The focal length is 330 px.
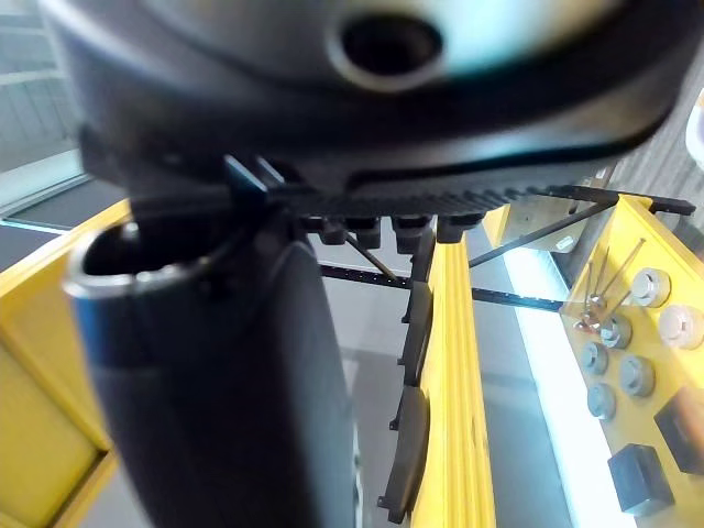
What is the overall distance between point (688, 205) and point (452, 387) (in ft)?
3.193

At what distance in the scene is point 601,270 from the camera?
2.921 feet

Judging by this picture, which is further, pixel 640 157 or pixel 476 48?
pixel 640 157

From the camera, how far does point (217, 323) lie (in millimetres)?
47

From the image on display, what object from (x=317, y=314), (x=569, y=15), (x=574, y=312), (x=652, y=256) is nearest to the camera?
(x=569, y=15)

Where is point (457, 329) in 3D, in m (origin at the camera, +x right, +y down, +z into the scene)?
(0.140, 0.085, 0.470)

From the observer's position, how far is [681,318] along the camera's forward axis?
23.97 inches

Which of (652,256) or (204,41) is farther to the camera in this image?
(652,256)

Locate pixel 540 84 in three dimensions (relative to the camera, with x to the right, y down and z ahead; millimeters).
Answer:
(26, -26, 46)

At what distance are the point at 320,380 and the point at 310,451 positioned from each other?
13 mm

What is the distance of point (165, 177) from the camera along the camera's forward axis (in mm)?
56

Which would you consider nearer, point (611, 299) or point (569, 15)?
point (569, 15)

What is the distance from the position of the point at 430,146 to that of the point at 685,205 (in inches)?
47.87

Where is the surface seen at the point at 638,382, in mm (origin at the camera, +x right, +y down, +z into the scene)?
(585, 236, 689)

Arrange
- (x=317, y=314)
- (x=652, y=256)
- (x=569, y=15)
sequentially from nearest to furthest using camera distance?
(x=569, y=15)
(x=317, y=314)
(x=652, y=256)

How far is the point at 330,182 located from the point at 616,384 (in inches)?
37.72

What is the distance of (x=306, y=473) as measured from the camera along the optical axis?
0.064 meters

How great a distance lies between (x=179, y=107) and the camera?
5.0 cm

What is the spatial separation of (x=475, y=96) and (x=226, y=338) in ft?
0.164

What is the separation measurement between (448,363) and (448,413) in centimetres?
6.6

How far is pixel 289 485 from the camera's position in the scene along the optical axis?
0.201ft

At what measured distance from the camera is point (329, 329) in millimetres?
76

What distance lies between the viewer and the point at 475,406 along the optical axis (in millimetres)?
392
